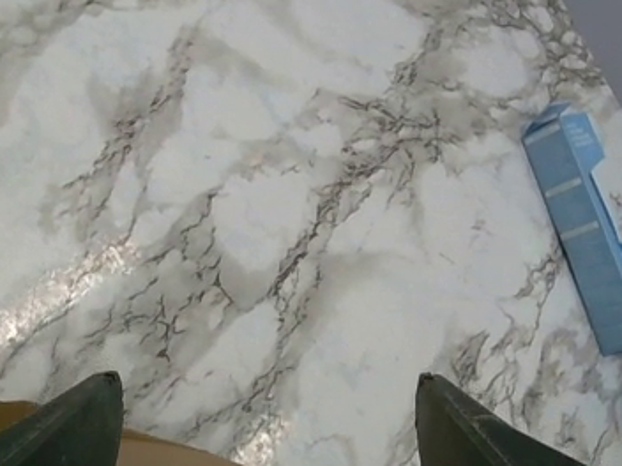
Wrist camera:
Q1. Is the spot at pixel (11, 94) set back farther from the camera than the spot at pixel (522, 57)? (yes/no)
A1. No.

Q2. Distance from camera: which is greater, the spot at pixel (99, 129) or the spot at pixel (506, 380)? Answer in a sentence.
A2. The spot at pixel (506, 380) is deeper.

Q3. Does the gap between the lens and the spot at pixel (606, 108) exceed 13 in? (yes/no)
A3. Yes.

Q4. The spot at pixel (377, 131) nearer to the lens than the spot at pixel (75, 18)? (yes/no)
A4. No.

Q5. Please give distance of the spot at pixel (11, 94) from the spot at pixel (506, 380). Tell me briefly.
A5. About 11.5 in, straight-line.

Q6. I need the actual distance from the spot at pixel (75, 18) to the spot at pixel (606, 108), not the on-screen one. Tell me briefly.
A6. approx 17.1 in

